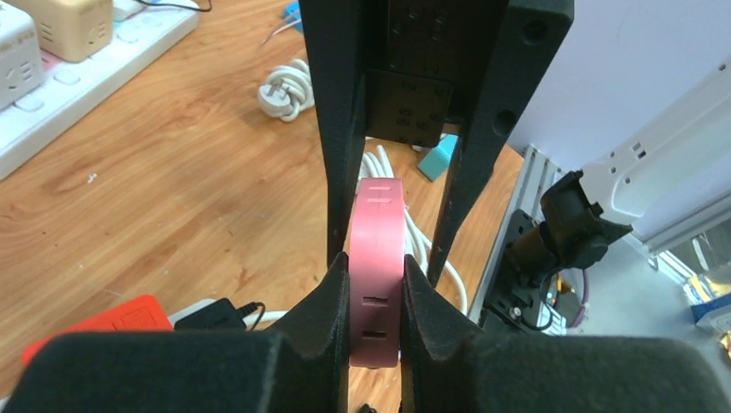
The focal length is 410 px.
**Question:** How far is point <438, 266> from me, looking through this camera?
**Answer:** Depth: 17.8cm.

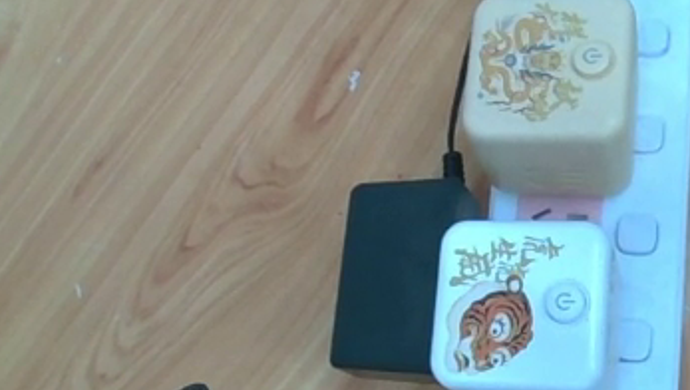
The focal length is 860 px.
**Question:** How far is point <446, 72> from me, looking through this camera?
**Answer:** Depth: 40.5cm.

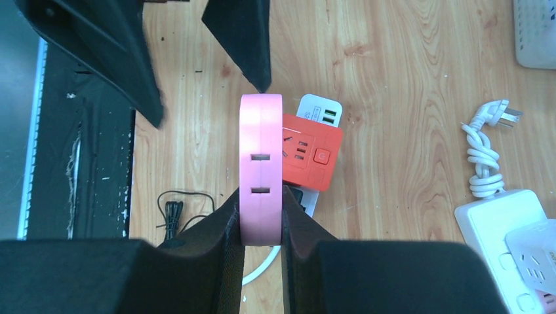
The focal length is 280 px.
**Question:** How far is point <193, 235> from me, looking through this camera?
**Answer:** Depth: 8.2cm.

